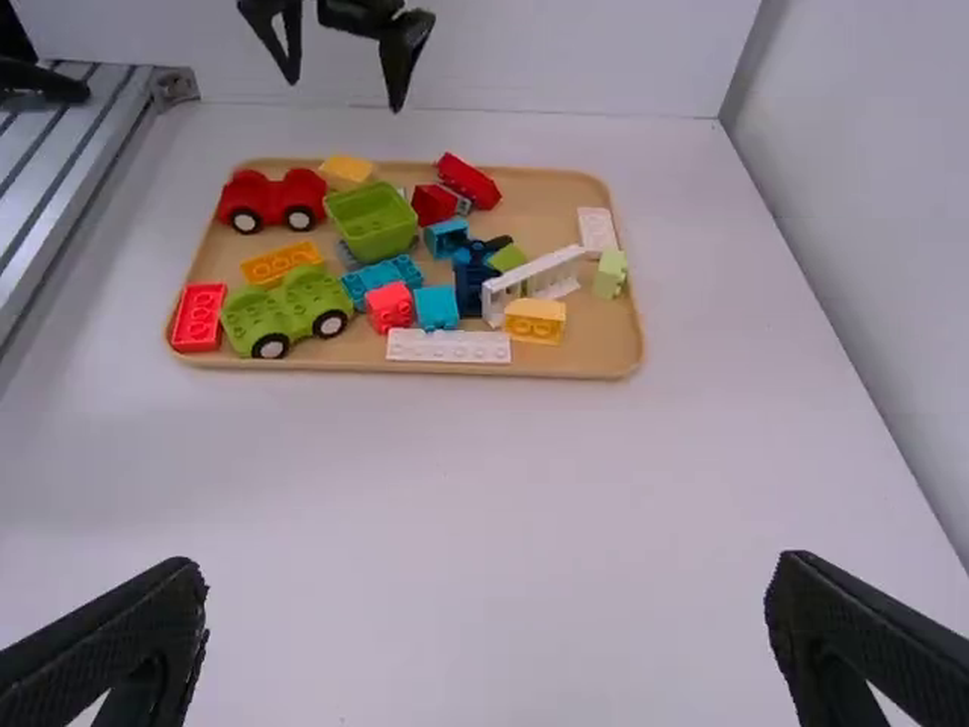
In image coordinates, the long white plate near (447, 347) lies on the following side of the gripper: left.
Horizontal side of the orange-yellow block near (536, 320) where the fingertips appear: left
